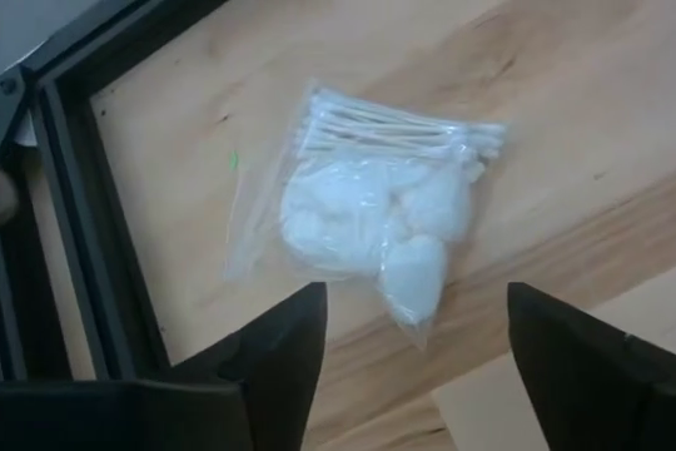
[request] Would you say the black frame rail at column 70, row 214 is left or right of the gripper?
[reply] left
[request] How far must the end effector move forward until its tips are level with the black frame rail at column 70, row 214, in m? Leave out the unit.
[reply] 0.093
